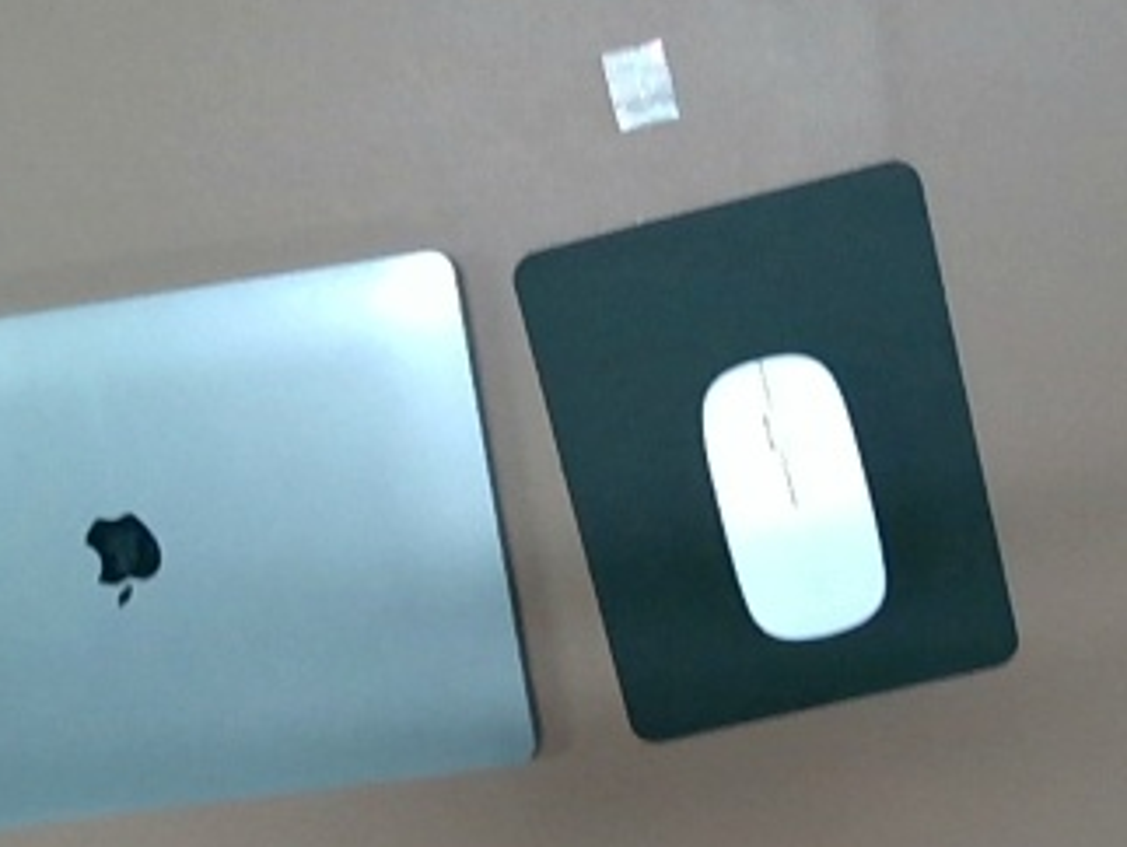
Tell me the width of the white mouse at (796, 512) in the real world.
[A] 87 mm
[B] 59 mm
[B] 59 mm

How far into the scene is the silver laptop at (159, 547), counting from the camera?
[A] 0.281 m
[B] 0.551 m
[B] 0.551 m

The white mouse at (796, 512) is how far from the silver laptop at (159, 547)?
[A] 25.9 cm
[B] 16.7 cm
[A] 25.9 cm

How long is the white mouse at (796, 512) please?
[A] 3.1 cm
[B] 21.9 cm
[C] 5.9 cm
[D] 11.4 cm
[D] 11.4 cm

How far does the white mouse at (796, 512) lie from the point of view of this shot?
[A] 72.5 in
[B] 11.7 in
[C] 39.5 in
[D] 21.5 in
[D] 21.5 in

